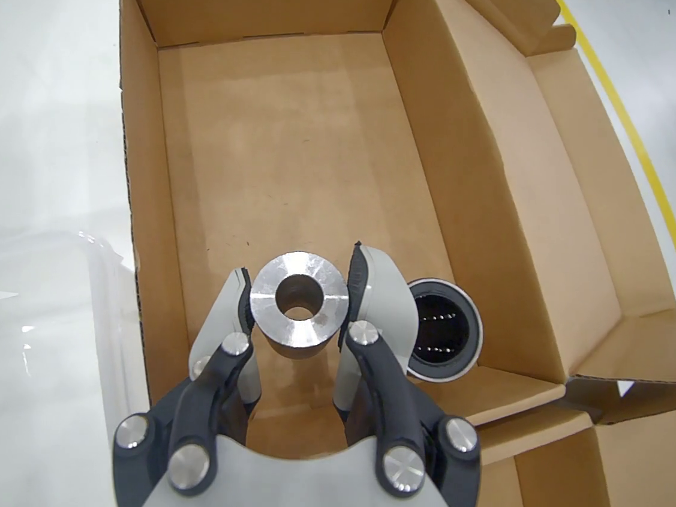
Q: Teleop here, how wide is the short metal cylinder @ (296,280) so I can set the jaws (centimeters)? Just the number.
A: 3.7
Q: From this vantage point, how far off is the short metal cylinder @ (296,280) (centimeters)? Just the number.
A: 11.5
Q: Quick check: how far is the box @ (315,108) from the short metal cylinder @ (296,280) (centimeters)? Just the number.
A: 18.0
